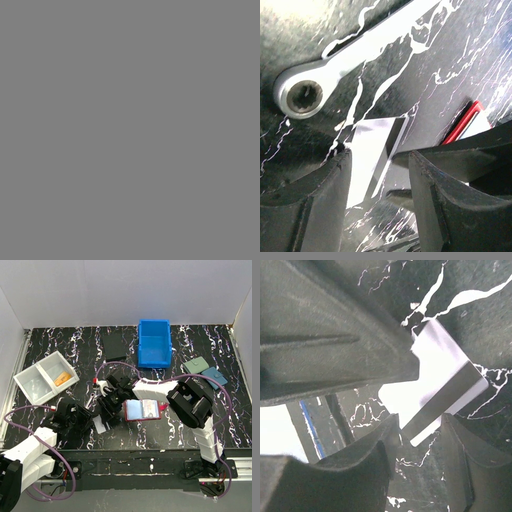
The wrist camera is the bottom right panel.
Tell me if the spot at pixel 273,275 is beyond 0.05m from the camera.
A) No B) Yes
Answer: B)
